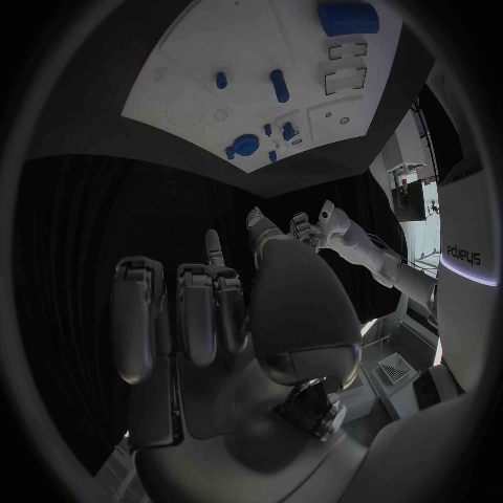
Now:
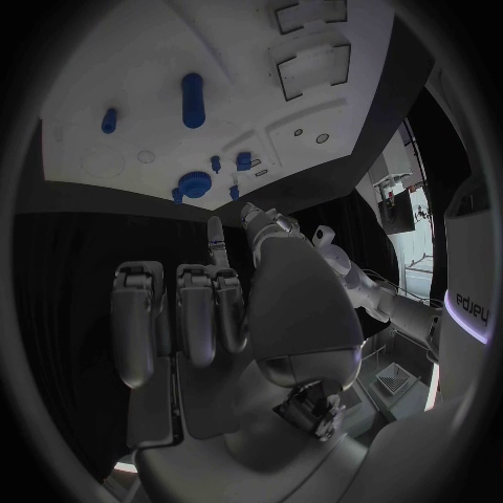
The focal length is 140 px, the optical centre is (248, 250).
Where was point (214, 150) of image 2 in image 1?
[269, 119]
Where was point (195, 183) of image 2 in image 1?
[248, 143]
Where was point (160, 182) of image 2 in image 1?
[220, 140]
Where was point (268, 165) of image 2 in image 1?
[303, 136]
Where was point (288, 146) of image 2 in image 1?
[320, 123]
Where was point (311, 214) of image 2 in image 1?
[328, 191]
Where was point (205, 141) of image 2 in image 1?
[266, 112]
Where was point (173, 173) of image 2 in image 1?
[232, 134]
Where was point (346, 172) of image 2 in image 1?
[361, 150]
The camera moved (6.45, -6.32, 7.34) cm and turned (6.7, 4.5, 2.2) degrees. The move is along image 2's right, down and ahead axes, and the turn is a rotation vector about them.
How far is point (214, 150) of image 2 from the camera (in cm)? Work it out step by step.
Same point in image 1: (269, 119)
Lens distortion: too large to triangulate
Depth ≈ 18.1 cm
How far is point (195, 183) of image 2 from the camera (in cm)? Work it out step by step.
Same point in image 1: (248, 143)
Lens distortion: too large to triangulate
Depth ≈ 22.4 cm
